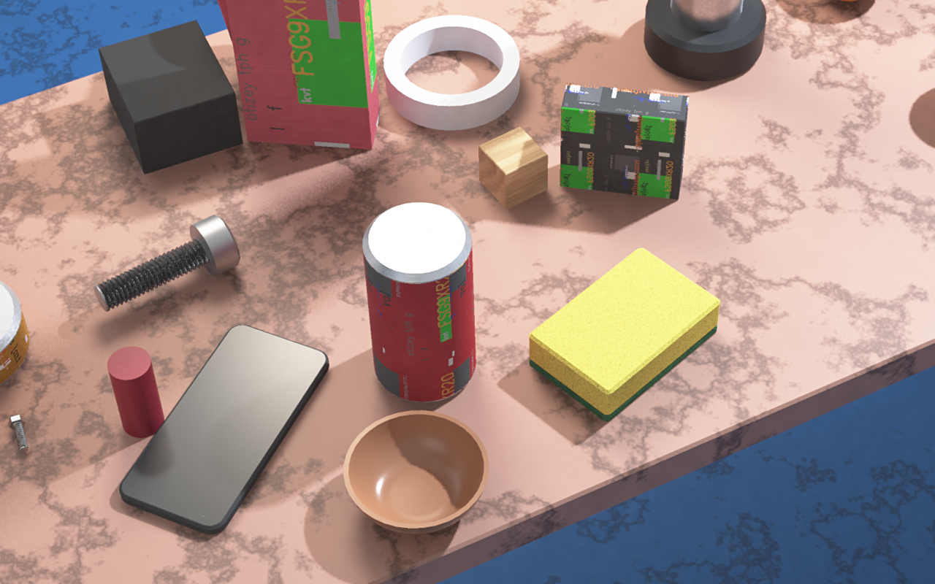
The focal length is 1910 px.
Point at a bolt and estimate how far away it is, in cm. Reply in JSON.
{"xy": [19, 431], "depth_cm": 120.2}
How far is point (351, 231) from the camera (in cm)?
132.1
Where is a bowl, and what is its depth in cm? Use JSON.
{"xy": [416, 471], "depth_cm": 117.8}
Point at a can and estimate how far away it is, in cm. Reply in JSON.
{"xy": [421, 301], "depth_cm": 114.1}
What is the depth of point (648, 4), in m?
1.42
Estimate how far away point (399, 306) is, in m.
1.15
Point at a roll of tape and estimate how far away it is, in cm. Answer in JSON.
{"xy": [456, 105], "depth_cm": 136.7}
